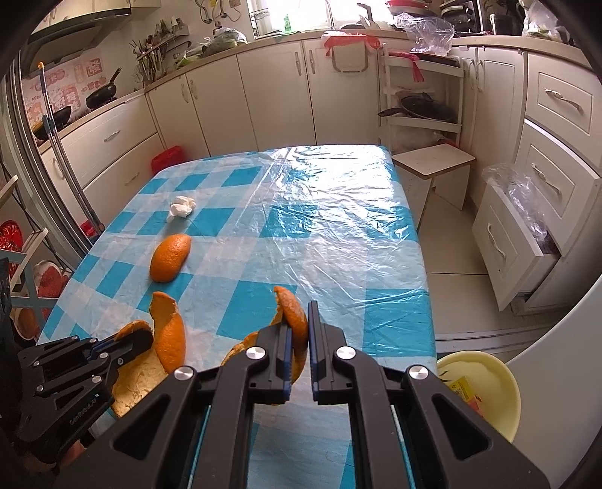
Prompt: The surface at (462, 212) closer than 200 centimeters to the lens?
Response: Yes

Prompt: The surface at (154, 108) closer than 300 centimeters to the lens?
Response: Yes

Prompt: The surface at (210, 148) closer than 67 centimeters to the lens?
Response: No

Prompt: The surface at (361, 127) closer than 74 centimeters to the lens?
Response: No

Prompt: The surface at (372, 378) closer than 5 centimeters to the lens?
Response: No

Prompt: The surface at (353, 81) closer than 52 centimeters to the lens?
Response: No

